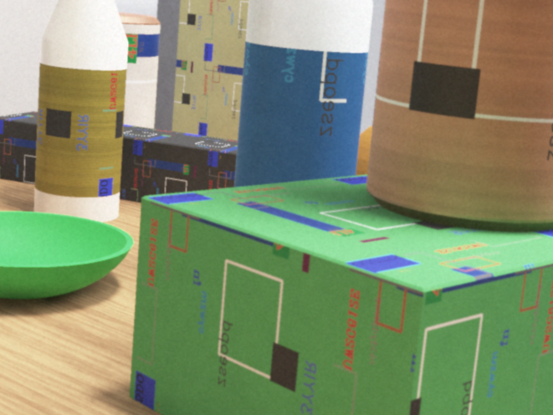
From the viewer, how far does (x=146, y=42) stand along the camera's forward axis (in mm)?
785

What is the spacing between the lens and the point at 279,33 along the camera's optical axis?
499 mm

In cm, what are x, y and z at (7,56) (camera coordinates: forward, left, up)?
(104.8, 26.2, 14.7)

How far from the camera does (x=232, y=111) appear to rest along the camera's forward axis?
890mm

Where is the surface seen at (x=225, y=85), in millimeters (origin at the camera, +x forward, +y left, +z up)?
(889, 42, 101)

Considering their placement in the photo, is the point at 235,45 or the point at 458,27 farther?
the point at 235,45

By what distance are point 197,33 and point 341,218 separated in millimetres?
571

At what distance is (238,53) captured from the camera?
88.0 centimetres

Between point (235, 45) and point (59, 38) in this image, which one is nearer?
point (59, 38)

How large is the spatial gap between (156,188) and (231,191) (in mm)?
304

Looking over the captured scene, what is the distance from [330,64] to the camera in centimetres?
50.1

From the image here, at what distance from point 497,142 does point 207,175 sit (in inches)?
13.39

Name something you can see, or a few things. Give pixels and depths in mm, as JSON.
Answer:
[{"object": "bottle", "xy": [81, 97], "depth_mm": 601}, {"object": "bowl", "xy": [27, 248], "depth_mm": 524}]

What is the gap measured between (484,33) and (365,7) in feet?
0.587

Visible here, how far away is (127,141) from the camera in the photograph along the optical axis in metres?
0.678

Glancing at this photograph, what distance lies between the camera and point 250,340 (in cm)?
32.5

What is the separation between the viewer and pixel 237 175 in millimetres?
531
